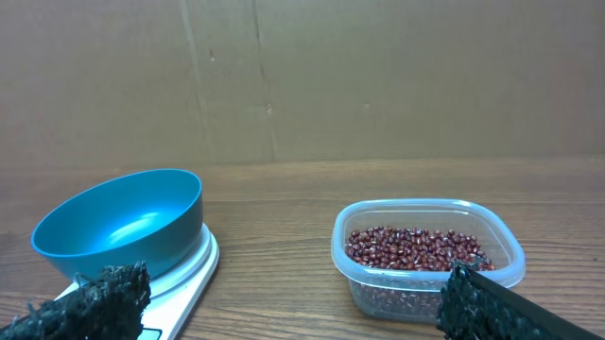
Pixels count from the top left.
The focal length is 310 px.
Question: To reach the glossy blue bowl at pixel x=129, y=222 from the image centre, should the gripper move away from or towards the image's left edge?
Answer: towards

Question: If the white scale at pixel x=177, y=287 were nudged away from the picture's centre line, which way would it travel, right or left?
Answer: left

